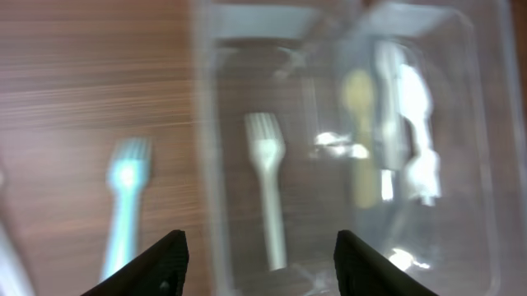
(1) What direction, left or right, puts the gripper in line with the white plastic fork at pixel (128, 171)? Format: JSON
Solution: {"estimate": "left"}
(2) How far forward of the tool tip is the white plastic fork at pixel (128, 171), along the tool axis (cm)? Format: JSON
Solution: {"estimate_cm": 15.4}
